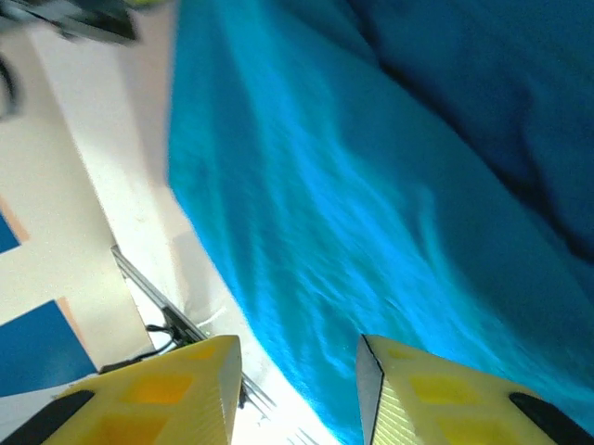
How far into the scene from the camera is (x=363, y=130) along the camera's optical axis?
0.110 metres

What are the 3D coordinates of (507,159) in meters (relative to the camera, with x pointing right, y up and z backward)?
(0.062, 0.018, -0.106)

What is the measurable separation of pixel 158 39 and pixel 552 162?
23.9cm

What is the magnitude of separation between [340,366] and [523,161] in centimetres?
12.9

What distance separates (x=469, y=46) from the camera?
10.4 centimetres

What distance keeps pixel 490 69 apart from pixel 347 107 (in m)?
0.041

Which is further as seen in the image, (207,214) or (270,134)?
(207,214)

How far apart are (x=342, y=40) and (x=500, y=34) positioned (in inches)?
1.74

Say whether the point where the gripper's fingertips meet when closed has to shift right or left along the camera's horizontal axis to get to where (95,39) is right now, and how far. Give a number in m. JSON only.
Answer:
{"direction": "left", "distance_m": 0.091}

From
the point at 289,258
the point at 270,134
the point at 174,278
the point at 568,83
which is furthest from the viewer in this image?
the point at 174,278

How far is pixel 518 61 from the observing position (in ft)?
0.318

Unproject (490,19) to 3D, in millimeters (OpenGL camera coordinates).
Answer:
(53, 55, -98)

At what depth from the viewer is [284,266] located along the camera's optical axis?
174 mm

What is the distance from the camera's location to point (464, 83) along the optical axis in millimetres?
108

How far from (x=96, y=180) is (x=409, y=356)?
1.924 ft

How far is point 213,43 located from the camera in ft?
0.464

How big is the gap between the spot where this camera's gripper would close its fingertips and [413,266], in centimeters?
5.1

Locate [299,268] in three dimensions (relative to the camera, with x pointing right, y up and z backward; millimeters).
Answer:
(2, -21, -168)

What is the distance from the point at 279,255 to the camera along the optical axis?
173 millimetres

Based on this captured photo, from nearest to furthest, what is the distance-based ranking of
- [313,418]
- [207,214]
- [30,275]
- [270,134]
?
1. [270,134]
2. [207,214]
3. [313,418]
4. [30,275]

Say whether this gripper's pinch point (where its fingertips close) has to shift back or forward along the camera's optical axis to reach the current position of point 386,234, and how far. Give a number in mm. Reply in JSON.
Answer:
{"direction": "forward", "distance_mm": 29}

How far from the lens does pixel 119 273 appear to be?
73.4 centimetres

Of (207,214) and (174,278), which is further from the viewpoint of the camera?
(174,278)

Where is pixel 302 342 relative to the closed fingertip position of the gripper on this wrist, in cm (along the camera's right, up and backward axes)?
(0.2, -3.0, -10.1)

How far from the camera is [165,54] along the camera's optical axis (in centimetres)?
24.2

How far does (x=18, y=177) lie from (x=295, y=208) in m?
0.598

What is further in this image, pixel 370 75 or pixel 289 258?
pixel 289 258
